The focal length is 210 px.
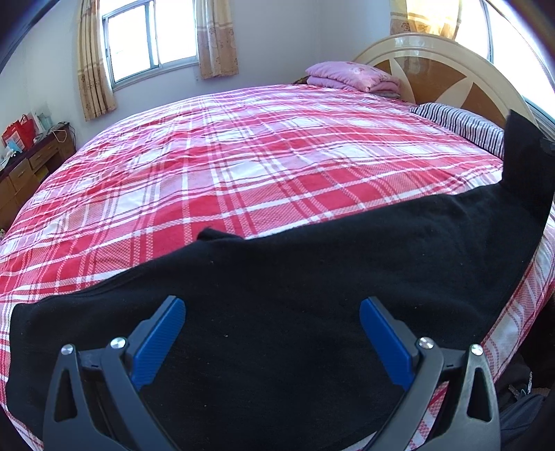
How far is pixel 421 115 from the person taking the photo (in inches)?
23.92

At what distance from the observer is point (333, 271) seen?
5.24 inches

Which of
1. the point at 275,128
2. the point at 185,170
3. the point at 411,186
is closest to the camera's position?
the point at 411,186

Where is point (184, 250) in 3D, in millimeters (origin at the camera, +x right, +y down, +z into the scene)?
(-61, 10, 141)

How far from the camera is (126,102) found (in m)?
1.362

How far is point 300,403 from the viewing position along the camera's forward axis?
3.20 inches

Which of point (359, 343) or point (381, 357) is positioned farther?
point (359, 343)

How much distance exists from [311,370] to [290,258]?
0.071 meters

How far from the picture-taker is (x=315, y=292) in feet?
0.406

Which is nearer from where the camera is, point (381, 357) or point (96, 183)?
point (381, 357)

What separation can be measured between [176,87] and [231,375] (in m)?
2.191

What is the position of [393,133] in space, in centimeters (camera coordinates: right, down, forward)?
(28.1, -23.9, 38.6)

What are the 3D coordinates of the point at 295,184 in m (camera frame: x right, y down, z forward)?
(0.026, -0.058, 0.226)

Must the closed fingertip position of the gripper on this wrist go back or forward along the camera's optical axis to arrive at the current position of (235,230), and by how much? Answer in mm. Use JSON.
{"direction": "forward", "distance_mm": 47}

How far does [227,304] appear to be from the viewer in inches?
4.64

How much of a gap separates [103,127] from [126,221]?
2.187 meters

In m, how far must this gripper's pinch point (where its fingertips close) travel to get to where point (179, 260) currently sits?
0.065

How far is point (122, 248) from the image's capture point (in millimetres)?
162

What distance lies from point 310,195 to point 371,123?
0.389m

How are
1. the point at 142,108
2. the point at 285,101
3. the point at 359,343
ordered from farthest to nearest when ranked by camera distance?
1. the point at 142,108
2. the point at 285,101
3. the point at 359,343

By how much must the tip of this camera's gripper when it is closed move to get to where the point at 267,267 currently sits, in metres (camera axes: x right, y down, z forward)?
(-0.002, -0.016, 0.003)

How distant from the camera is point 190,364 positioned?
92mm

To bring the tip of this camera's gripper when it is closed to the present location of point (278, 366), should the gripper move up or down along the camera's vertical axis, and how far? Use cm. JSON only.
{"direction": "down", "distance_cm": 3.2}

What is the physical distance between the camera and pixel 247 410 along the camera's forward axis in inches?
3.09

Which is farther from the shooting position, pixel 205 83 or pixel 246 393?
pixel 205 83

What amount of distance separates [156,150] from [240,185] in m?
0.245

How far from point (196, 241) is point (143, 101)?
215.1 centimetres
